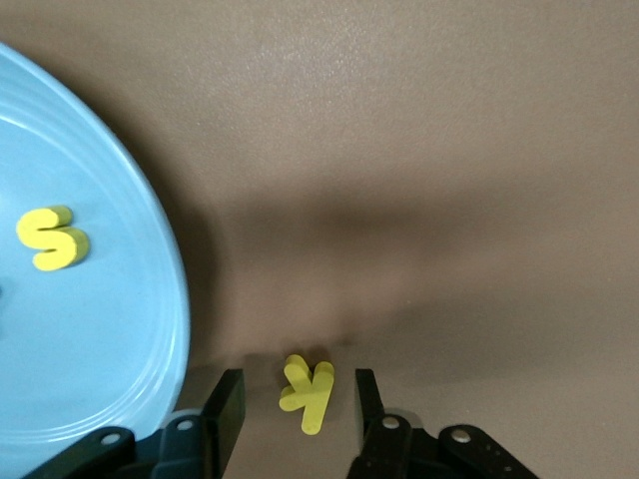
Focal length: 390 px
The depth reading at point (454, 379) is 170 mm.
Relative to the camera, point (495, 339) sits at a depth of 164 mm.
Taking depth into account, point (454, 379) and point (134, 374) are 142 mm apart.
